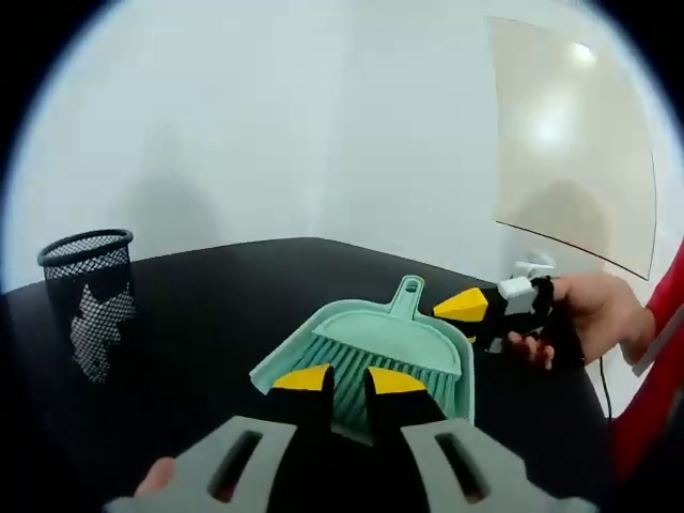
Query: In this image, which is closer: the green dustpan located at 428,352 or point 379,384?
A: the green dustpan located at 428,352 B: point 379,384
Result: B
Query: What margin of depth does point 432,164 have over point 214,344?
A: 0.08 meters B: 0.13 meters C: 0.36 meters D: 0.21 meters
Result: C
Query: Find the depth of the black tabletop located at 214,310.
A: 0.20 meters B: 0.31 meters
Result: A
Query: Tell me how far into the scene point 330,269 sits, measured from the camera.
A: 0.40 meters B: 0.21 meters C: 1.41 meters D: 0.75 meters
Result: A
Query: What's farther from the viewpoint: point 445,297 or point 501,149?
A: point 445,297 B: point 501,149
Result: B
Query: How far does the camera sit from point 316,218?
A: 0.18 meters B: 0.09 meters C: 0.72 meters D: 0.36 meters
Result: C
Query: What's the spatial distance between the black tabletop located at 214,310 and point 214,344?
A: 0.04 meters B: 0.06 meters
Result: B
